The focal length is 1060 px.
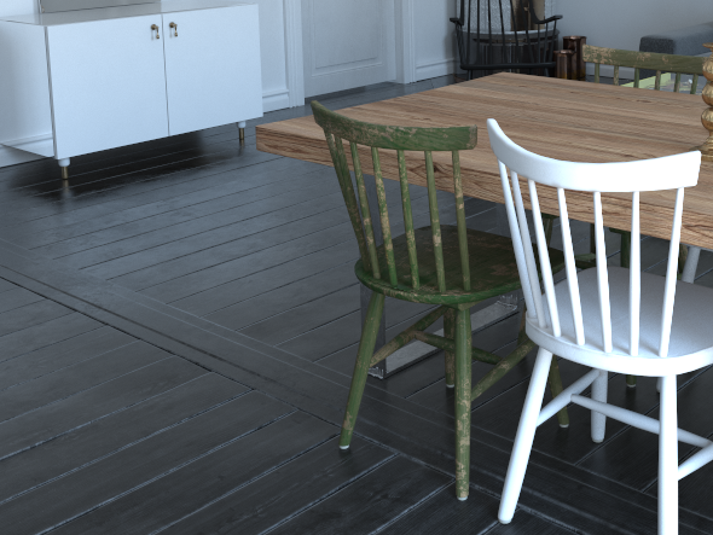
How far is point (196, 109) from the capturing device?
5447mm

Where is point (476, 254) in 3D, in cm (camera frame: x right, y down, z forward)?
(28, -3, 253)

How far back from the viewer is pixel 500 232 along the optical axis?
10.8 ft

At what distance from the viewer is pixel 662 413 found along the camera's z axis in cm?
201

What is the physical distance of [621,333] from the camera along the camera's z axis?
2059 mm

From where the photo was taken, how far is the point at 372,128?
219cm

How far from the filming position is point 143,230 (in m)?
4.32

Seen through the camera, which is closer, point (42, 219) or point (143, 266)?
point (143, 266)

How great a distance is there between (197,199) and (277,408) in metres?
2.03

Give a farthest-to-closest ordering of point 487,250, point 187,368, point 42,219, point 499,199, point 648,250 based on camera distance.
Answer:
point 42,219 → point 648,250 → point 187,368 → point 487,250 → point 499,199

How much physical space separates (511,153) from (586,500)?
2.73 ft

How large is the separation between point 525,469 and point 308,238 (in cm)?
200

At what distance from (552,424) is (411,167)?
0.78 m

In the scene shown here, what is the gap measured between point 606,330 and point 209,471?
1042 mm

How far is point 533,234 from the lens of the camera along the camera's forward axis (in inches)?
159

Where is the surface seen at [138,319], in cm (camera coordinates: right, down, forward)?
(-67, 15, 343)

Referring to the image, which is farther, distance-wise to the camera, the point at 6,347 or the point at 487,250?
the point at 6,347

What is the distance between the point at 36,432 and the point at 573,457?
1295mm

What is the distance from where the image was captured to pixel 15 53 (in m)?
5.03

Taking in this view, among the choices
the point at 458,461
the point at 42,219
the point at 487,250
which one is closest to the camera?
the point at 458,461

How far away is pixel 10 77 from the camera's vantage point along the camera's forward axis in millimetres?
5119

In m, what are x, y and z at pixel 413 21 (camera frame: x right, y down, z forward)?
(0.39, -1.69, 7.20)

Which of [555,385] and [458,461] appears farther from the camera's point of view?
[555,385]
